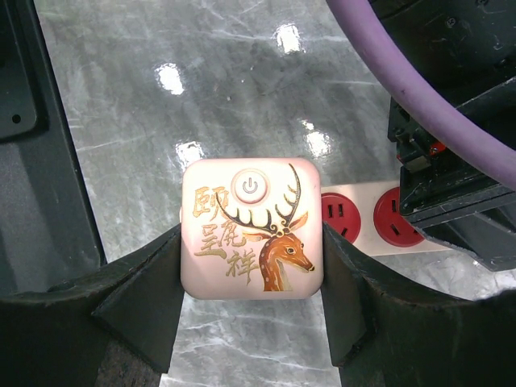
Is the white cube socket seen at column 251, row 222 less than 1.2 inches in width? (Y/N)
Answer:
N
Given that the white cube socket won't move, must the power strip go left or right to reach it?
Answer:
left
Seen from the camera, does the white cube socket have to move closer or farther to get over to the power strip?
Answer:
farther
